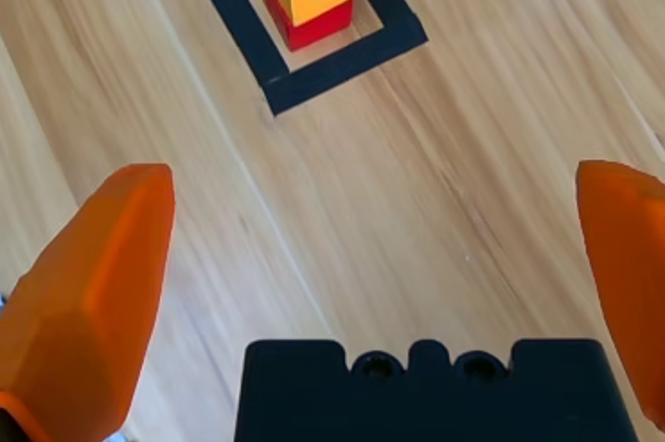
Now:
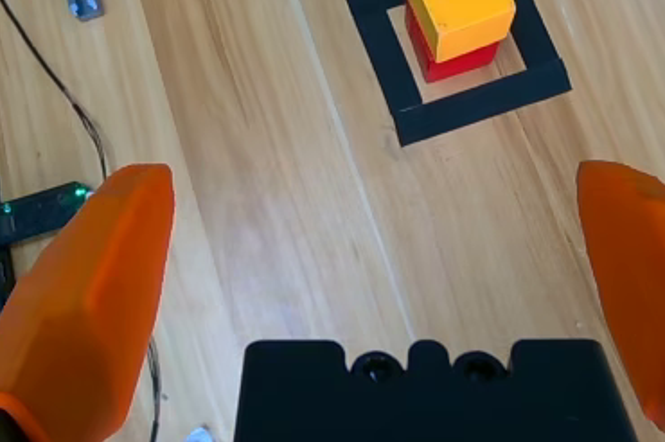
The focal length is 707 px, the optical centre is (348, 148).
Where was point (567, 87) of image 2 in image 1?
[424, 38]
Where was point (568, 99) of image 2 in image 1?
[427, 50]
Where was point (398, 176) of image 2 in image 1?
[275, 146]
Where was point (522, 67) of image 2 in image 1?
[379, 25]
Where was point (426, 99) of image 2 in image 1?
[293, 68]
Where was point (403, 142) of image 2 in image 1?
[275, 112]
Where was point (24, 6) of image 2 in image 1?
out of view
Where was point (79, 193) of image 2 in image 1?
out of view
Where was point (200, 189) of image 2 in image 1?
[76, 188]
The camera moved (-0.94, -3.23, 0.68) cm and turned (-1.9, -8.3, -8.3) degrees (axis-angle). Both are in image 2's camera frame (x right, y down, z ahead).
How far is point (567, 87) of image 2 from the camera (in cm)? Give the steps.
In image 1: (424, 38)
Lens distortion: small
Without the rotation = (424, 38) rotated by (1.9, 8.3, 8.3) degrees = (548, 31)
Disparity in y = 31 − 87 = -56 px
Pixels from centre = 31 − 148 = -117 px
Depth = (focal length × move down − pixels from centre × move ahead) / disparity = (707 × (-3.23) − (-117) × 0.68) / (-56) = (-2283.61 − (-79.56)) / (-56) = -2204.05 / (-56) = 39.4 cm
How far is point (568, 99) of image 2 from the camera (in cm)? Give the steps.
In image 1: (427, 50)
Lens distortion: small
Without the rotation = (427, 50) rotated by (1.9, 8.3, 8.3) degrees = (549, 43)
Disparity in y = 43 − 99 = -56 px
Pixels from centre = 43 − 148 = -105 px
Depth = (focal length × move down − pixels from centre × move ahead) / disparity = (707 × (-3.23) − (-105) × 0.68) / (-56) = (-2283.61 − (-71.4)) / (-56) = -2212.21 / (-56) = 39.5 cm
